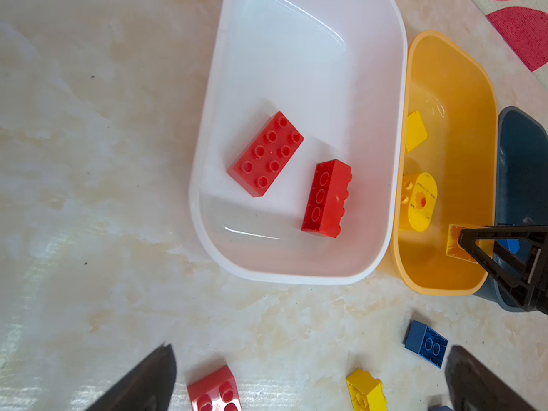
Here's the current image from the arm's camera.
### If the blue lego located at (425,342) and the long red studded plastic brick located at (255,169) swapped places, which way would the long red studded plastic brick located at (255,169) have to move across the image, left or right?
right

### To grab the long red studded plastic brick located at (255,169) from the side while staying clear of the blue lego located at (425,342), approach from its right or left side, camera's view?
left

